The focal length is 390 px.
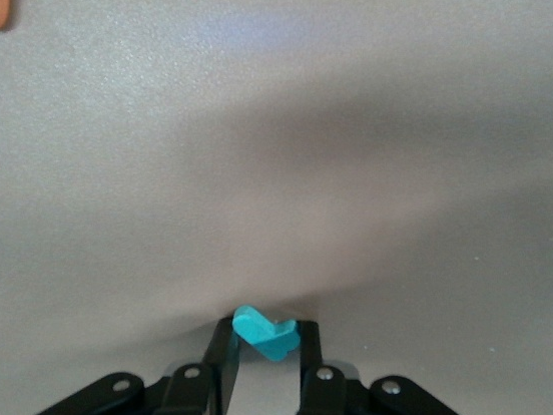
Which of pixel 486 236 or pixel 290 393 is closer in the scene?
pixel 486 236

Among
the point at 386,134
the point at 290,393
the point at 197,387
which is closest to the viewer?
the point at 197,387

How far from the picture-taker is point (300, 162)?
13.8 cm

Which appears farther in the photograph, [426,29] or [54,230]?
[54,230]

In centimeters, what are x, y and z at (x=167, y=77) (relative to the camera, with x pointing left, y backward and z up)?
(3.7, -13.2, 4.4)

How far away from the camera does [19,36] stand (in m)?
0.13

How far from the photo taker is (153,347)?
0.16 m

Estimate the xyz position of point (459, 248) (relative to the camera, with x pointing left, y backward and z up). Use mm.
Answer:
(-70, -145, -16)

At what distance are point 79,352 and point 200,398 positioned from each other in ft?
0.27

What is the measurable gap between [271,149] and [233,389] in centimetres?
10.3

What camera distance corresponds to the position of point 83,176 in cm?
14.3

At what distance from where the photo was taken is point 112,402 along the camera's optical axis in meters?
0.10

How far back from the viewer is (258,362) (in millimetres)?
162

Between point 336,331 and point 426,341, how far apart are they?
0.124 feet

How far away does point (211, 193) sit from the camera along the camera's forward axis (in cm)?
14.3

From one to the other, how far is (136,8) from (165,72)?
0.070ft

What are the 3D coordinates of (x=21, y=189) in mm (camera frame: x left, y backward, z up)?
(93, -145, 6)

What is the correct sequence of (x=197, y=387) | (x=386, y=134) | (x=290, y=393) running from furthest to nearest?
(x=290, y=393), (x=386, y=134), (x=197, y=387)

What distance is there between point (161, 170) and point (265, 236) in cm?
4.4

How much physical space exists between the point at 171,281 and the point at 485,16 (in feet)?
0.48

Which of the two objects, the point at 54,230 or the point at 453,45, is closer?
the point at 453,45

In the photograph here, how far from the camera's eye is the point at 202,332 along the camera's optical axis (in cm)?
15.9

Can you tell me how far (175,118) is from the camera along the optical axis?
5.34 inches
